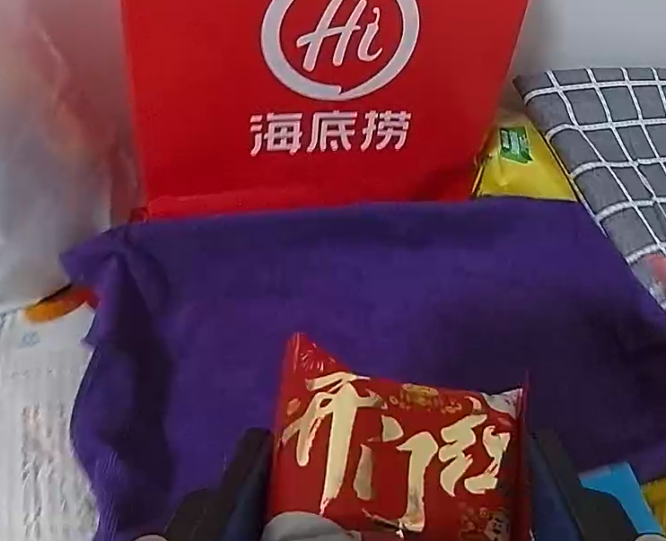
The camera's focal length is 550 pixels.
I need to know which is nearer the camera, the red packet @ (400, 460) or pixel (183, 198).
the red packet @ (400, 460)
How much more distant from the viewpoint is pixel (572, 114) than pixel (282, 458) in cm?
around 30.5 cm
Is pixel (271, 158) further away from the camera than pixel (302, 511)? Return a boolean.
true
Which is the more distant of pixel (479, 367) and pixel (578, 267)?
pixel (578, 267)
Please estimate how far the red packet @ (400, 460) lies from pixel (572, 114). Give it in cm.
around 39.4 cm
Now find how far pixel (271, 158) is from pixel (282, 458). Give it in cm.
around 24.6 cm
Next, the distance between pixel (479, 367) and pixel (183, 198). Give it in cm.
around 20.4 cm
